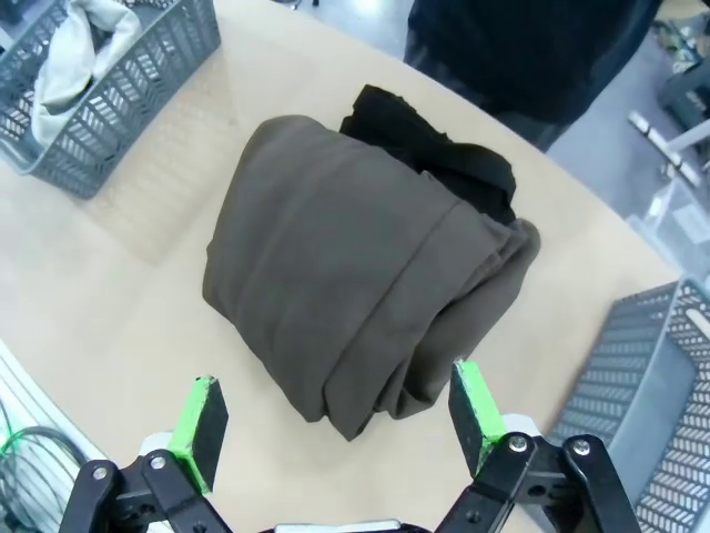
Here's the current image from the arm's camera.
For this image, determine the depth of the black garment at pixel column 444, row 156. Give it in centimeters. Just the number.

34.5

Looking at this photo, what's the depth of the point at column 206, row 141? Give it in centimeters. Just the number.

43.6

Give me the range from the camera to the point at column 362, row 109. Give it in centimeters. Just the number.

36.3

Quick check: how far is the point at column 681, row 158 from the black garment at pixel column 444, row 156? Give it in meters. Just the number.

1.928

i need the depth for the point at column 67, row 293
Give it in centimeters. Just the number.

40.2

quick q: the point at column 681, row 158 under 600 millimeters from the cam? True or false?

False

